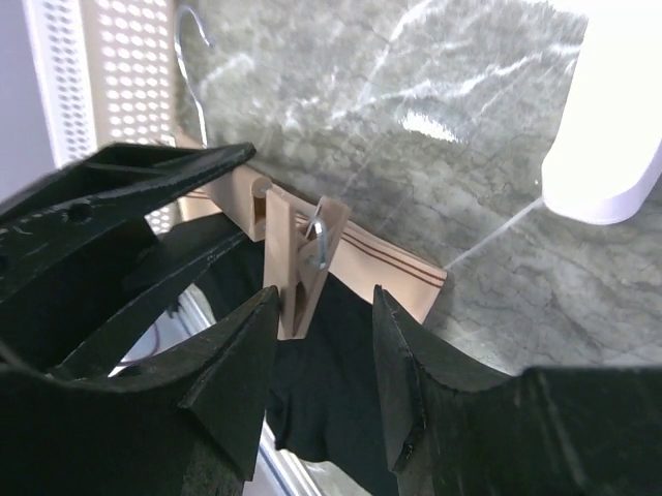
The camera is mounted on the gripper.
### How far past the fingertips, in the pointing direction, is the clip at pixel (300, 248)?
0.4 in.

### Along the approach direction, how far is the black fabric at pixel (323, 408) past the fingertips?
1.0 in.

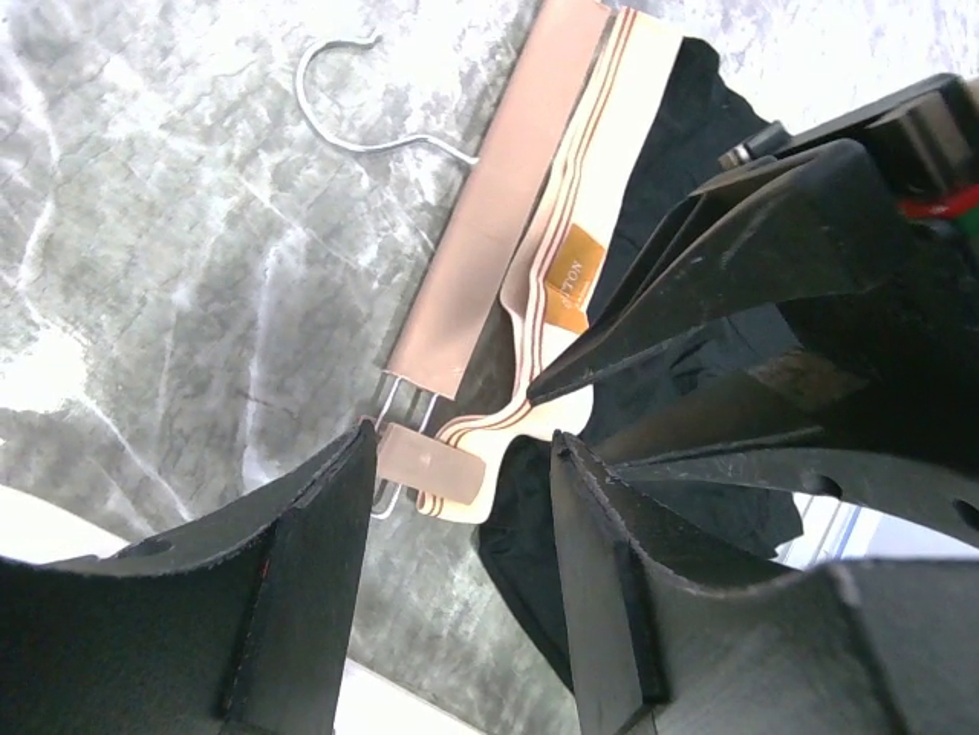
### How far past the fingertips, in the pointing direction, is the black fabric at pixel (705, 118)?
9.1 in.

